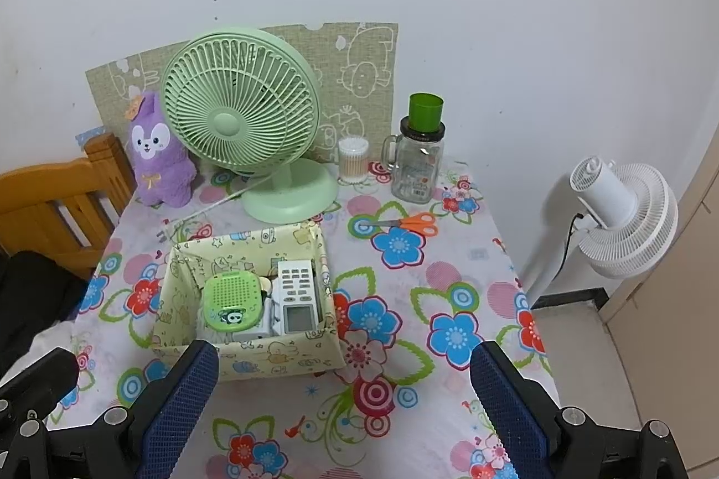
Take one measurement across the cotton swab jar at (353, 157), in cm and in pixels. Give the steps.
Physical size ≈ 9.0 cm
Edge pixels: (353, 135), (353, 183)
Size in pixels = 183 - 135 = 48 px
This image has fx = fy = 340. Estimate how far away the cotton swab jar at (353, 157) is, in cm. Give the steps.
Depth = focal length · physical size / size in pixels = 340 · 9.0 / 48 = 63.8 cm
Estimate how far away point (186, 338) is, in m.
0.38
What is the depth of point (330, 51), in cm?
51.6
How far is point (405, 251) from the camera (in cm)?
51.9
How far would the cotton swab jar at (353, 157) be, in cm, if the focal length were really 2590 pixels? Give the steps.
Depth = focal length · physical size / size in pixels = 2590 · 9.0 / 48 = 485.6 cm
